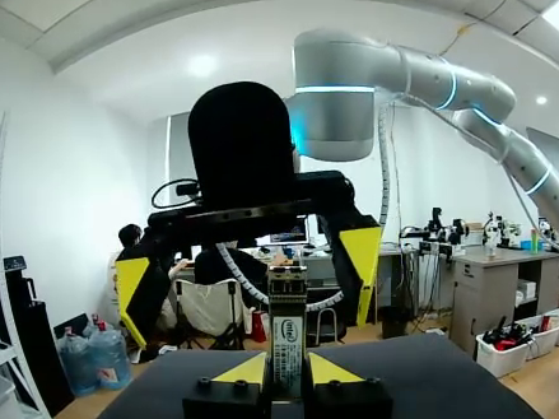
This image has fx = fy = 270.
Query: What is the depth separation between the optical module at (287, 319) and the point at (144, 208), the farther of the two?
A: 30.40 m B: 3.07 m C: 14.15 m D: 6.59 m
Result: B: 3.07 m
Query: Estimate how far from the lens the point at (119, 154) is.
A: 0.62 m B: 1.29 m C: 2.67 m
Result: C: 2.67 m
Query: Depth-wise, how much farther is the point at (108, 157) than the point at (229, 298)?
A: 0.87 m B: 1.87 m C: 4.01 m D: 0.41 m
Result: A: 0.87 m
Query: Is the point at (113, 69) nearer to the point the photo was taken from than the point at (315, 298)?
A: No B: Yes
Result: B: Yes
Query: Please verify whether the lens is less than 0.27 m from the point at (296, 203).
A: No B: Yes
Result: B: Yes
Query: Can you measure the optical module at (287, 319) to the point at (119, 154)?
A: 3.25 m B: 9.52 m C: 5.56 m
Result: A: 3.25 m
